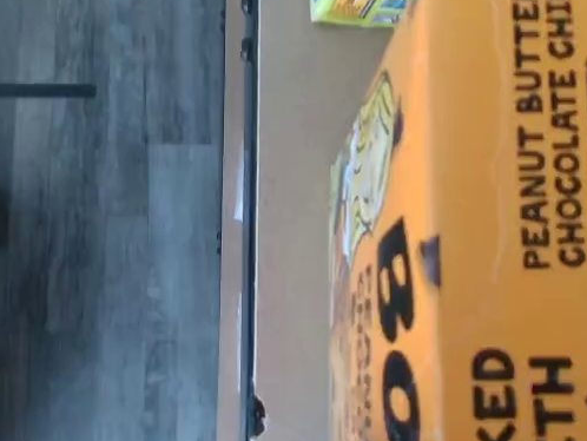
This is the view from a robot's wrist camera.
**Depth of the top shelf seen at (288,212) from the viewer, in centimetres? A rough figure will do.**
26

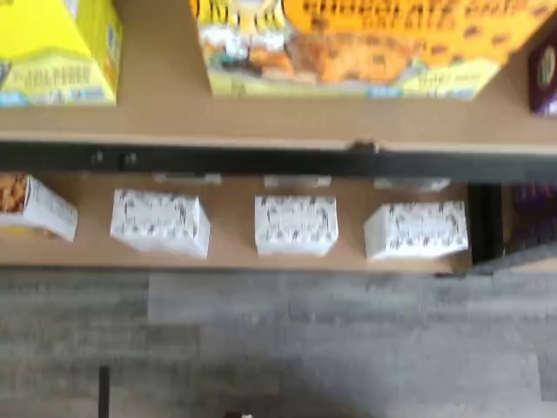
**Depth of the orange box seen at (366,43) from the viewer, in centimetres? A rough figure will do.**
24

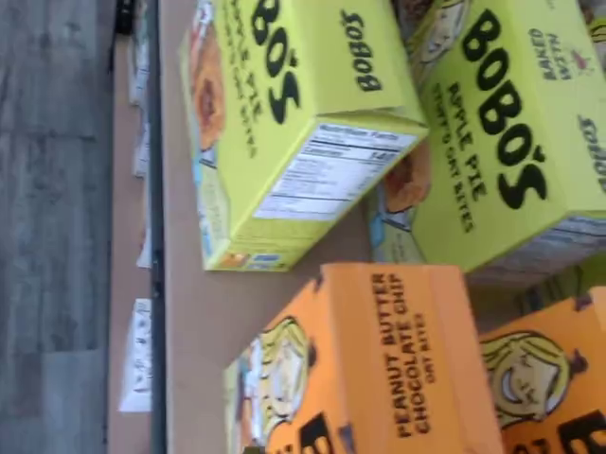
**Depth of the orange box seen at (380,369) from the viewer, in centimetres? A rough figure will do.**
16

